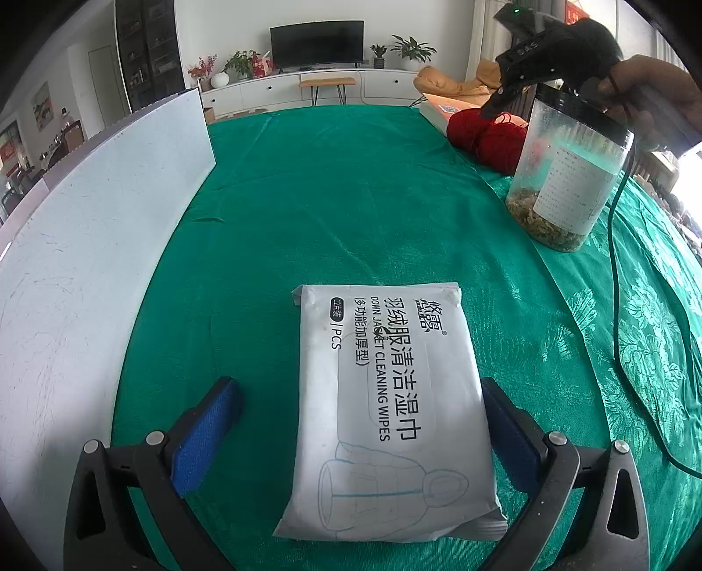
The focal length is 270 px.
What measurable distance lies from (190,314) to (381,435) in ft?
0.39

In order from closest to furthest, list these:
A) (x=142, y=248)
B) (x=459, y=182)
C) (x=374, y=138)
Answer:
1. (x=142, y=248)
2. (x=459, y=182)
3. (x=374, y=138)

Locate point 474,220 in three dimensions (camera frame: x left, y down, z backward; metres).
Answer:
(-0.089, -0.061, -0.182)

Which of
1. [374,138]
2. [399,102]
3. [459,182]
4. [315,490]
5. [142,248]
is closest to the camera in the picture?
[315,490]

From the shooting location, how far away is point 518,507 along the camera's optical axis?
7.5cm

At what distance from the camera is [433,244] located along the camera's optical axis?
0.543 feet

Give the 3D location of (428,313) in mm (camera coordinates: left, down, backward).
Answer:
(-31, 5, -113)

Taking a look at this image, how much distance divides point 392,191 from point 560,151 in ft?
0.45

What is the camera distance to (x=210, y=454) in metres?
0.07

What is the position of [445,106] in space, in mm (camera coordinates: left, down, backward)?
(-136, -291, -311)

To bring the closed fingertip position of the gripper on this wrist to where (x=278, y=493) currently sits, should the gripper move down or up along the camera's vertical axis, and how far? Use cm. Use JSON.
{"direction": "down", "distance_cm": 4.1}

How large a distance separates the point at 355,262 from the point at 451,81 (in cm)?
222.4

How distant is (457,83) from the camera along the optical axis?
4.616 feet

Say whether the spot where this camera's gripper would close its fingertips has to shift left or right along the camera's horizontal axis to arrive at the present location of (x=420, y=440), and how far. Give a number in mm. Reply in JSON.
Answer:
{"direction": "right", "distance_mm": 22}

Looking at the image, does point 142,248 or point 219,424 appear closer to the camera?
point 219,424

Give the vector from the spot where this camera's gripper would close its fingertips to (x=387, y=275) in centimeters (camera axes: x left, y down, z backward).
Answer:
(-1.8, -5.0, -1.9)

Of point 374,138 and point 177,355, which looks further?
point 374,138

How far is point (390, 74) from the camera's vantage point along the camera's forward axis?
183.6 cm

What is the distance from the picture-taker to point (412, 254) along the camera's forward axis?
0.523 feet

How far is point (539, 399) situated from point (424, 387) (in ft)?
0.23

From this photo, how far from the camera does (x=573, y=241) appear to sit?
0.513 feet

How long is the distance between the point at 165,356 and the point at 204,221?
117mm

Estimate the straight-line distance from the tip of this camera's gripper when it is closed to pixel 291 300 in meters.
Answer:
0.05

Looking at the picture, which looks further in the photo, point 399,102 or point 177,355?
point 399,102

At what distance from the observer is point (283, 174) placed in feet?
0.73

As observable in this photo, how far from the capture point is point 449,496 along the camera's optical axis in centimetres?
6.7

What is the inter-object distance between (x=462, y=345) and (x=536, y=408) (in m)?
0.06
